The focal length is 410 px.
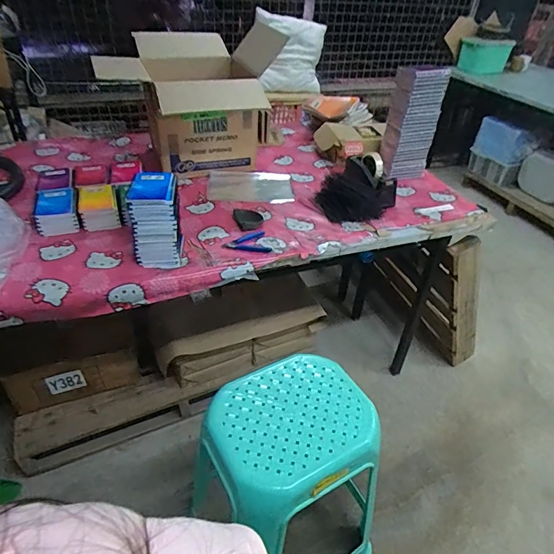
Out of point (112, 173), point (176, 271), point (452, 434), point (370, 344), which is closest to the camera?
point (176, 271)

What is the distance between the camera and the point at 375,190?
1329 mm

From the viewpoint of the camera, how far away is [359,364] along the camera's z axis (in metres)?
1.954

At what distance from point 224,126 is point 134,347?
931 millimetres

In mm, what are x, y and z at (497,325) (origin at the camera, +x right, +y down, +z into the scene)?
(1253, 276, 2330)

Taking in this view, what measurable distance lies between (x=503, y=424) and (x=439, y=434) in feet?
1.104

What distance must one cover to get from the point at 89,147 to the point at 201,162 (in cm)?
51.1

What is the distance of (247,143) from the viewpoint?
1462 mm

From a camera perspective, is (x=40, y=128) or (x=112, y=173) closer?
(x=112, y=173)

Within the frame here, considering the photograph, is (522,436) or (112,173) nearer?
(112,173)

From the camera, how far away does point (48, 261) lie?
104.4 cm

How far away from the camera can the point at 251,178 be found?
1506mm

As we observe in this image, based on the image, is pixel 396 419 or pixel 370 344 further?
pixel 370 344

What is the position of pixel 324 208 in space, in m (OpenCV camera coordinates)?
(0.156, -0.224, 1.356)

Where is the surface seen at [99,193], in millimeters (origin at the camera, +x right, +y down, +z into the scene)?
(-528, -249, 1230)

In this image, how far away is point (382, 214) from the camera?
1.344 meters

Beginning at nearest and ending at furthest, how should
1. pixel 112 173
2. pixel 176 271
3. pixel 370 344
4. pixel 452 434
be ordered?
pixel 176 271
pixel 112 173
pixel 452 434
pixel 370 344

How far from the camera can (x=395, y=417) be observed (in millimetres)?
1721

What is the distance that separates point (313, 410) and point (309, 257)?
16.98 inches

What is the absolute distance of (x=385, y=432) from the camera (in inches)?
66.42

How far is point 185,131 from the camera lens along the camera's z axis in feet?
4.495

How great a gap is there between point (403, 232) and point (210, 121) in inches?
28.41

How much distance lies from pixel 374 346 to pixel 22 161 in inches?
65.42
